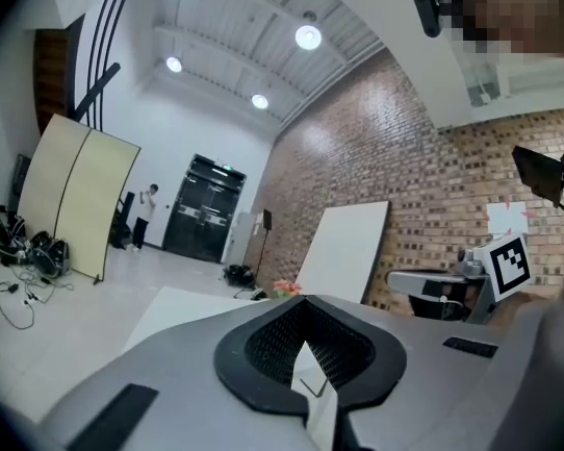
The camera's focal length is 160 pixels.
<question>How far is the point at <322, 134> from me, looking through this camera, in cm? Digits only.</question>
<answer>283.6</answer>
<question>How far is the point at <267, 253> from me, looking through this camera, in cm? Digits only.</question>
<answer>336.4</answer>
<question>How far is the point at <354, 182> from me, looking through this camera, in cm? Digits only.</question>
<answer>178.5</answer>
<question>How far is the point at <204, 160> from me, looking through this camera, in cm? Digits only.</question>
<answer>487.1</answer>
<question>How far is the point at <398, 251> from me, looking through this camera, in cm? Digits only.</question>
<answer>113.0</answer>
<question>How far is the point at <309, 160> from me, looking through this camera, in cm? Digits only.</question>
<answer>296.6</answer>
